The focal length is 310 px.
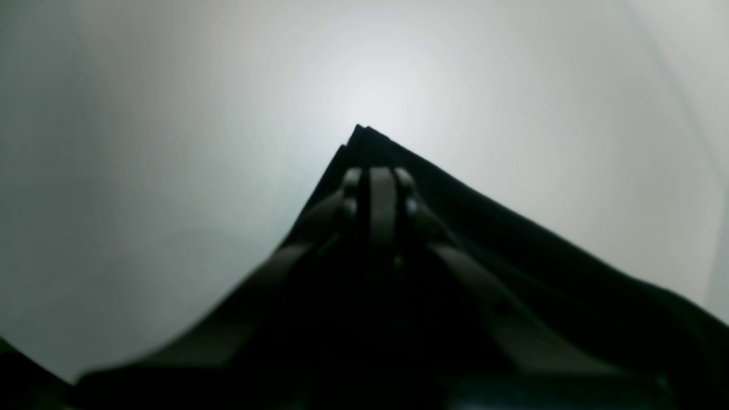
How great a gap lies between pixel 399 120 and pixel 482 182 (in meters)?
0.07

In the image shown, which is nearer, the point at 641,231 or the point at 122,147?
the point at 122,147

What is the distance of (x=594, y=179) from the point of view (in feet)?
0.82

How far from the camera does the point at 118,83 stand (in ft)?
0.60

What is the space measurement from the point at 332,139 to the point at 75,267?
169 mm

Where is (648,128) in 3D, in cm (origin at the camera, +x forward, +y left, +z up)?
(25.9, -23.6, 6.7)

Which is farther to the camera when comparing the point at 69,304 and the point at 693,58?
the point at 693,58

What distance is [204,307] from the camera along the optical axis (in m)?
0.19

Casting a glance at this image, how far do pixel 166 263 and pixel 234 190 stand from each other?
5.9 cm

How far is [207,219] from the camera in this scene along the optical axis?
7.54 inches

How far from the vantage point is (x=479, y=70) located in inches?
9.19

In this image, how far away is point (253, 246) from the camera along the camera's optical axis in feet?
0.64

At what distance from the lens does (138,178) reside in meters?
0.18

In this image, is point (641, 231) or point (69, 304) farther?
point (641, 231)

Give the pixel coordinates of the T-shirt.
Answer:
[512,240]

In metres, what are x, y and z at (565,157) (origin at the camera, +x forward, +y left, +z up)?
(0.245, -0.155, 0.041)

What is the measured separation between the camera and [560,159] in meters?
0.24

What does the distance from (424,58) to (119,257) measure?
237 millimetres
